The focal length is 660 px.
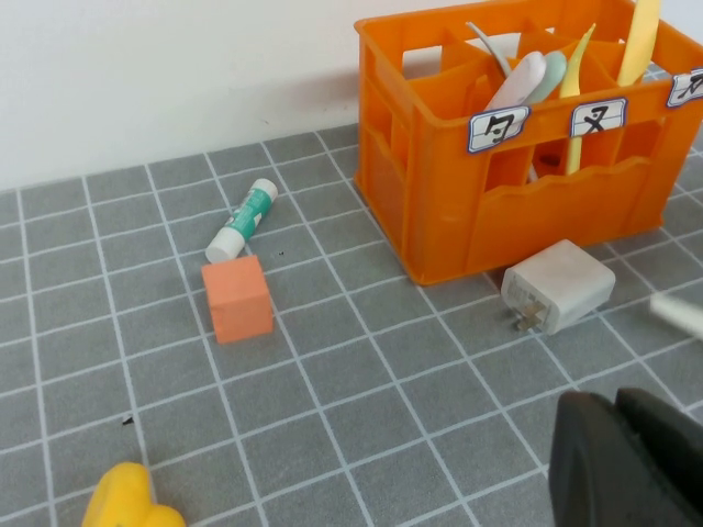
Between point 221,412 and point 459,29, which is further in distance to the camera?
point 459,29

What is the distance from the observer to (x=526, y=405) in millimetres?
397

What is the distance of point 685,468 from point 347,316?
0.36 meters

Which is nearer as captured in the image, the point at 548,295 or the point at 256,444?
the point at 256,444

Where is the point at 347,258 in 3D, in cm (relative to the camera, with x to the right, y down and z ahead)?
(0.0, -1.1, 48.9)

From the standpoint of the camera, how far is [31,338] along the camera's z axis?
0.43m

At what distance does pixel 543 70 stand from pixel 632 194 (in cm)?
14.7

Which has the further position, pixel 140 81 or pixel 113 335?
pixel 140 81

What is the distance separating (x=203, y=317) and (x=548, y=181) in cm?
24.3

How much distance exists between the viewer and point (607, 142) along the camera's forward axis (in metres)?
0.43

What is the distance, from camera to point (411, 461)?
1.212ft

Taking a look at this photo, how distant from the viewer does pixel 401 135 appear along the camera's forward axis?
0.44 m

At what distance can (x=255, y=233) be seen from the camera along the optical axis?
508 millimetres

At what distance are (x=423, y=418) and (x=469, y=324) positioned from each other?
82mm

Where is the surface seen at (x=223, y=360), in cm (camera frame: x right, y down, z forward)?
(-7.9, 5.5, 42.1)

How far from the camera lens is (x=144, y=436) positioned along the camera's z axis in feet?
1.25

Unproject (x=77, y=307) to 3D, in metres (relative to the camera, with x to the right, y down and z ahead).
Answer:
(-0.184, 0.024, 0.453)

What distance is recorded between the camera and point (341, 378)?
411 mm

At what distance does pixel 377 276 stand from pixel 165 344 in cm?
15.3

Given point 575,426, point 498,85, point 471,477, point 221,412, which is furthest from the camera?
point 498,85

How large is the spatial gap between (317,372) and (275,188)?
0.18 m

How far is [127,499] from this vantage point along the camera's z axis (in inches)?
12.29

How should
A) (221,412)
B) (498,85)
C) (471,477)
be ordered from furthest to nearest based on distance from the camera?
(498,85) > (221,412) > (471,477)
